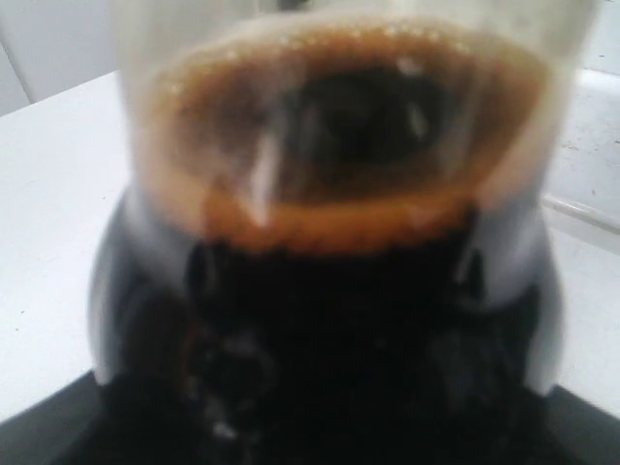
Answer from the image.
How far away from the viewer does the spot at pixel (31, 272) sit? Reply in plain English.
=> The camera sees the spot at pixel (31, 272) at a depth of 31.0 centimetres.
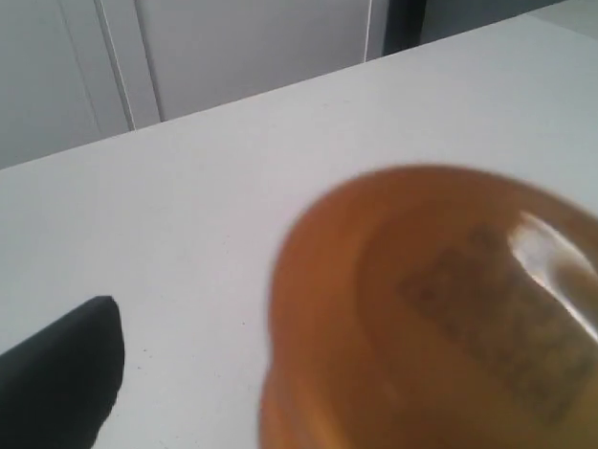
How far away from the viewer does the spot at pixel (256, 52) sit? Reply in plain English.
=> The camera sees the spot at pixel (256, 52) at a depth of 111.7 centimetres.
